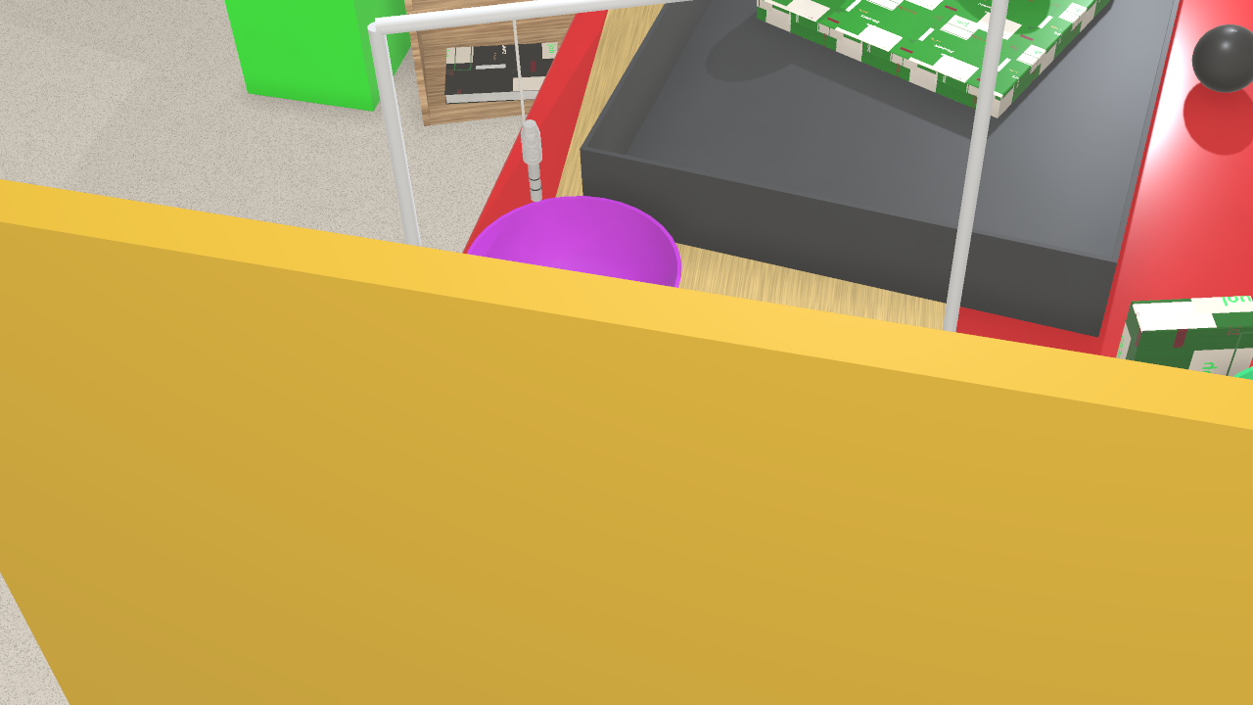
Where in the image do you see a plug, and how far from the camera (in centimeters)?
[533,157], 91.2 centimeters

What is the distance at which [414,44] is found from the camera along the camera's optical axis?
271.4 cm

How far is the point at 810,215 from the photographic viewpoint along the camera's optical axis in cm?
122.5

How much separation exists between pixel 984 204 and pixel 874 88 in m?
0.165

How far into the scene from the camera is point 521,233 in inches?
49.81

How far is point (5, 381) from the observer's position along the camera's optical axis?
2.085 feet

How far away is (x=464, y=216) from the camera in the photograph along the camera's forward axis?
2677 millimetres

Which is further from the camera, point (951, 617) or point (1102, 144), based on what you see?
point (1102, 144)

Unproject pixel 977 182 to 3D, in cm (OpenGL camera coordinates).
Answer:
(20.6, 10.0, -97.8)

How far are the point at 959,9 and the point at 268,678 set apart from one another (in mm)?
937

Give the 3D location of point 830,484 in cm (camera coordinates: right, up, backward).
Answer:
(6.8, -4.4, -55.3)

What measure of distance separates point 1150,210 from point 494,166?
1596mm

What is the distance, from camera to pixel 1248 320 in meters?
1.119

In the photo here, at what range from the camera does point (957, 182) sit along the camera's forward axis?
132.6 centimetres

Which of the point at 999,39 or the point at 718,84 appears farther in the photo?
the point at 718,84

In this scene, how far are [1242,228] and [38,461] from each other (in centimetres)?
95.1

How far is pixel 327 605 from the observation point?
2.279 ft
